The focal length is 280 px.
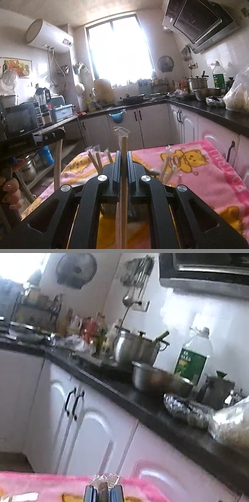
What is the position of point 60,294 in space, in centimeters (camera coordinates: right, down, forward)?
(-44.7, -61.5, 197.3)

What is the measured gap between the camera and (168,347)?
1.588 meters

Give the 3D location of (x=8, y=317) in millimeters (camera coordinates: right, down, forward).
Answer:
(-773, -432, 1793)

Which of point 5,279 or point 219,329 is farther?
point 5,279

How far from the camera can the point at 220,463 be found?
576mm

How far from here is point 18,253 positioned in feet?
5.894

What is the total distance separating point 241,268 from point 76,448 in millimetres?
1074

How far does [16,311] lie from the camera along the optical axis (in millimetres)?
1788

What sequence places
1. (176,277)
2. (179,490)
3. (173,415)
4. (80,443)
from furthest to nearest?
(176,277) > (80,443) > (173,415) > (179,490)

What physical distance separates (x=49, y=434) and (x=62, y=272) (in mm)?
1206

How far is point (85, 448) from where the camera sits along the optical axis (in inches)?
41.90

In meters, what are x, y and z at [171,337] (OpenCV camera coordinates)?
(0.264, -0.233, 1.593)

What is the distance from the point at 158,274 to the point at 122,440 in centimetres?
127.1

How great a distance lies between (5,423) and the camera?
4.787 feet

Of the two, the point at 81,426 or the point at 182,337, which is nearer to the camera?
the point at 81,426

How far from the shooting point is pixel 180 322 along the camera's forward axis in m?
1.556

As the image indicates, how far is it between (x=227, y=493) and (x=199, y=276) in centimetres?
114.1

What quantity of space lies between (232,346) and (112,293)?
114.8 centimetres

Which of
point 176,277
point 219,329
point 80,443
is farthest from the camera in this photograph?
point 176,277

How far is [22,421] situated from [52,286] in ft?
3.296

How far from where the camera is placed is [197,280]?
1392mm

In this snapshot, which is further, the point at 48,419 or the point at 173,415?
the point at 48,419

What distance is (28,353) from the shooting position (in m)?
1.432
